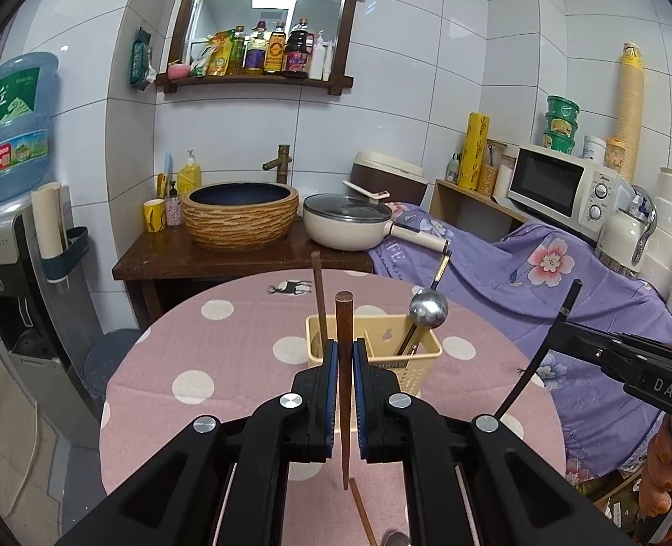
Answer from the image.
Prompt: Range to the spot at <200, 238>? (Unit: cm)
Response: 74.8

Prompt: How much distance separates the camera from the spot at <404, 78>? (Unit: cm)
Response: 99.3

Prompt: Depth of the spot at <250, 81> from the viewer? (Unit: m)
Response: 0.831

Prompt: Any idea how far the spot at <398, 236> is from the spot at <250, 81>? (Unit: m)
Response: 0.788

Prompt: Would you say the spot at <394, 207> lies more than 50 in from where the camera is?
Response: no

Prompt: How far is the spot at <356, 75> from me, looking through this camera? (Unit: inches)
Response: 37.4

